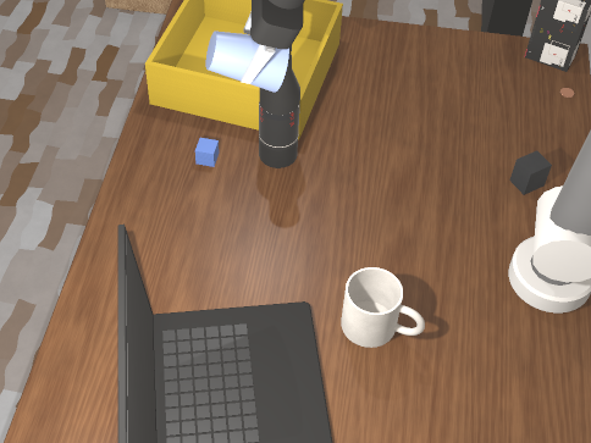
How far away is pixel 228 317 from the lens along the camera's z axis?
4.011ft

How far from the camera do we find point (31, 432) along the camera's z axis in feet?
3.682

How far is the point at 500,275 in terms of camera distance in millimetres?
1297

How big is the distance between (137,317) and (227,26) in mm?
713

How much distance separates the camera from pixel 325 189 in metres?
1.385

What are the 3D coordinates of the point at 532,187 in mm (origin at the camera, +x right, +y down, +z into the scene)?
(357, -52, 1389)

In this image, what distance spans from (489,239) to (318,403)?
373mm

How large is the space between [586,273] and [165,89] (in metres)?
0.696

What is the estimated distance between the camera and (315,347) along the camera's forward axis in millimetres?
1199

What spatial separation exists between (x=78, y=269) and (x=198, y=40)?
51.0 cm

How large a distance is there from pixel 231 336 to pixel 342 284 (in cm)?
17.8

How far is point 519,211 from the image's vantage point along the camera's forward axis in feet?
4.500

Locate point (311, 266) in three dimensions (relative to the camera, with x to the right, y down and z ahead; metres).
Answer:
(0.023, 0.064, 1.295)

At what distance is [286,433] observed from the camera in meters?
1.122

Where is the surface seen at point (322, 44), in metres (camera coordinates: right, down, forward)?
(0.044, -0.284, 1.462)

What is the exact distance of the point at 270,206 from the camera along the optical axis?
53.57 inches

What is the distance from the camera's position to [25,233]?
2.332 m
